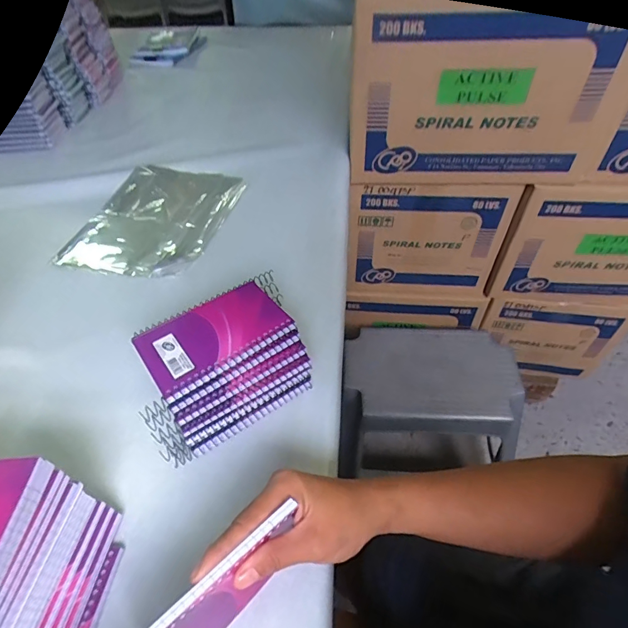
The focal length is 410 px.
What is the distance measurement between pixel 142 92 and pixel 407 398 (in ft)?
3.737

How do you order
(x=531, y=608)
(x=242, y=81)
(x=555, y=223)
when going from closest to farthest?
(x=531, y=608) < (x=555, y=223) < (x=242, y=81)

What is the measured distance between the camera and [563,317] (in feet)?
3.166

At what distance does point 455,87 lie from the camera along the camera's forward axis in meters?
0.609

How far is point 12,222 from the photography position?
25.80 inches

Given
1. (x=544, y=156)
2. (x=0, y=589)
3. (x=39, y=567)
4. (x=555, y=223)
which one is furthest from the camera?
(x=555, y=223)

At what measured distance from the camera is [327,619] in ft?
0.959

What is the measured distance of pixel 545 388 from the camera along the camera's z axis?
1199 mm

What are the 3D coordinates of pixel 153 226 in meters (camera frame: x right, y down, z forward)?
(-0.243, -0.132, 0.616)

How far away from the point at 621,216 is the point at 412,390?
516 millimetres

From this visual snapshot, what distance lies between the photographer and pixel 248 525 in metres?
0.257

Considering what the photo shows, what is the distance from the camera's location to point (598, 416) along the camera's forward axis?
3.924 ft

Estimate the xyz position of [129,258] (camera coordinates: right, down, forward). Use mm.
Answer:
(-257, -77, 567)

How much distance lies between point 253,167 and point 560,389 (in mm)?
1126

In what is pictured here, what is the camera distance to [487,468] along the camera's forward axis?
321mm

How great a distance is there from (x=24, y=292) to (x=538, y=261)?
92.4 centimetres

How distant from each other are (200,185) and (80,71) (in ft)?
1.613

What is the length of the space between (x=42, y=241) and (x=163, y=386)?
1.446ft

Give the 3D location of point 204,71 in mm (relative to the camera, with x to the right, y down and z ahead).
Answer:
(-343, -756, 1269)

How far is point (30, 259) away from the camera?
599 millimetres

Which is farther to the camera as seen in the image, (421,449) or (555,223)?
(421,449)

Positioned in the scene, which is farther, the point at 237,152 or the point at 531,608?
the point at 237,152

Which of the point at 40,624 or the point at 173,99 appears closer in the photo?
the point at 40,624
